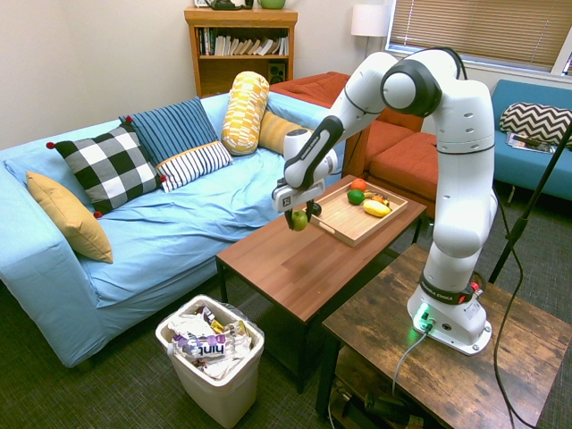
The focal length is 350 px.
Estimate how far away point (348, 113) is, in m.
0.85
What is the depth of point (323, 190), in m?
1.23
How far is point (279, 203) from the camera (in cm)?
113.5
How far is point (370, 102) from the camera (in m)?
0.82
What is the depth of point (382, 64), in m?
0.78
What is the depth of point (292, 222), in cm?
122.0
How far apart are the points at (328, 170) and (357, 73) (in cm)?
28.7
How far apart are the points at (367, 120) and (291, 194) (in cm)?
37.9
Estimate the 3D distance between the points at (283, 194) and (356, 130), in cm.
33.8
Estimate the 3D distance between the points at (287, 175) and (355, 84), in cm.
30.3
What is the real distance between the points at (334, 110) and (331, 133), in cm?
5.7
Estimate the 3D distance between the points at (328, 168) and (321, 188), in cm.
20.1
